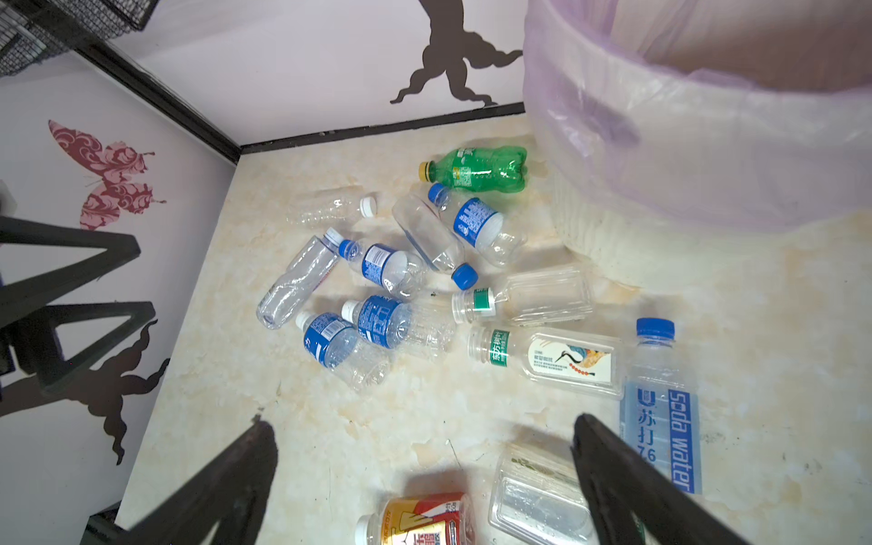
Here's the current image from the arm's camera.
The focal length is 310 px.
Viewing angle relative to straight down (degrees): 25
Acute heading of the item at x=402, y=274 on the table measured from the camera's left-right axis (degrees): 29
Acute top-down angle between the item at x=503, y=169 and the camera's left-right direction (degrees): 9
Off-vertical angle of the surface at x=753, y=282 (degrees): 90
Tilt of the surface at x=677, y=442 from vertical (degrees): 88
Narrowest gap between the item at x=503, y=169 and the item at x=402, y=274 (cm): 10.9
